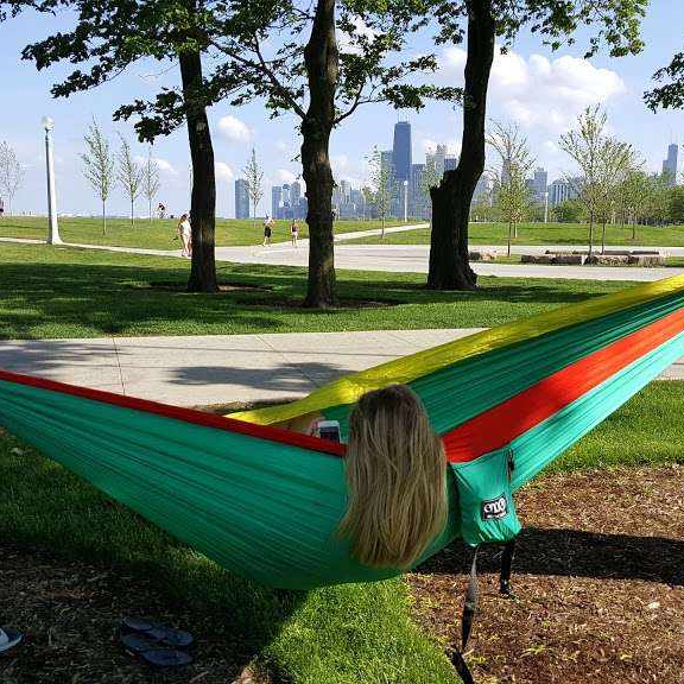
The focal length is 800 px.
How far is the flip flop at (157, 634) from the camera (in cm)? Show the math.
Edge pixels: (123, 620), (191, 644)
Actual size ~ 25.3 cm
Size in the image = sqrt((191 - 123)**2 + (644 - 620)**2) = 72 px
Distance from the camera = focal length * actual size / size in the image = 800 * 25.3 / 72 = 281.1 cm
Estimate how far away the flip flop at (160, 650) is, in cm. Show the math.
Edge pixels: (119, 638), (189, 662)
Actual size ~ 25.1 cm
Size in the image = sqrt((189 - 119)**2 + (662 - 638)**2) = 74 px
Distance from the camera = focal length * actual size / size in the image = 800 * 25.1 / 74 = 271.4 cm
